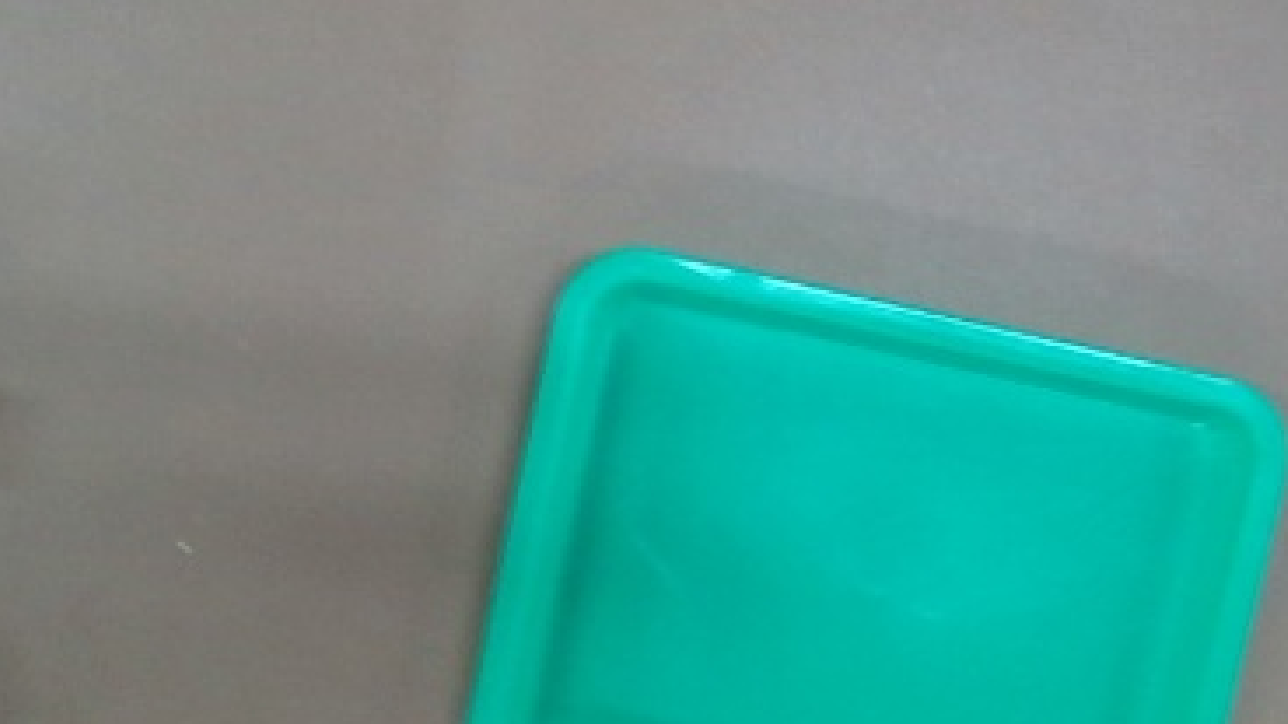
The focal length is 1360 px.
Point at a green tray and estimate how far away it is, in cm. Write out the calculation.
Pixel: (869, 578)
Endpoints: (512, 519), (1233, 679)
Span in pixels = √((1233 - 512)² + (679 - 519)²) = 739 px
True span ≈ 33.1 cm
Distance from the camera = focal length · true span / span in pixels = 1360 · 33.1 / 739 = 60.9 cm
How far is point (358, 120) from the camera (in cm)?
61.1
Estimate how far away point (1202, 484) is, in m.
0.623
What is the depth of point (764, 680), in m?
0.629
